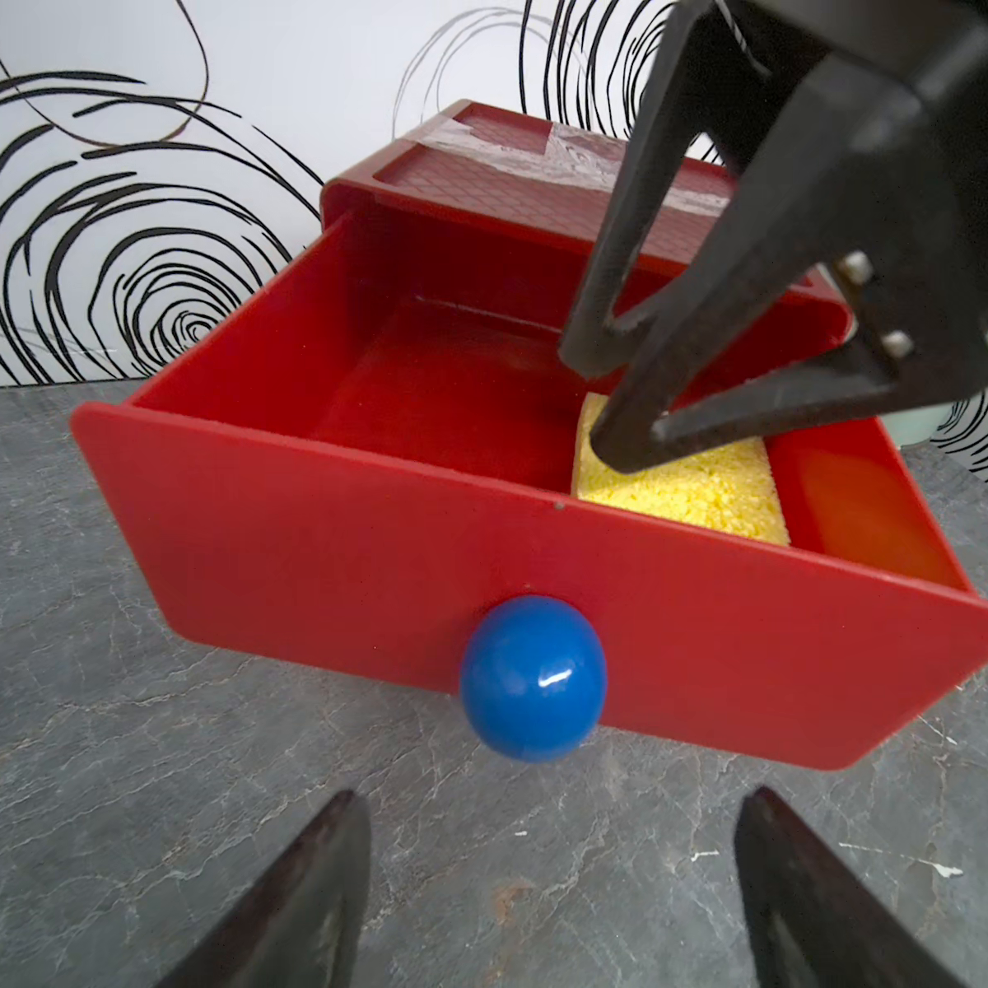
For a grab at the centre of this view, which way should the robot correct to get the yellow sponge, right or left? right
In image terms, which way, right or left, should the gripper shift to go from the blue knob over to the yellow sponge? right
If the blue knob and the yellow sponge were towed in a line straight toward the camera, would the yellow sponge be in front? no
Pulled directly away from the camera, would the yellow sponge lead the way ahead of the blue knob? yes
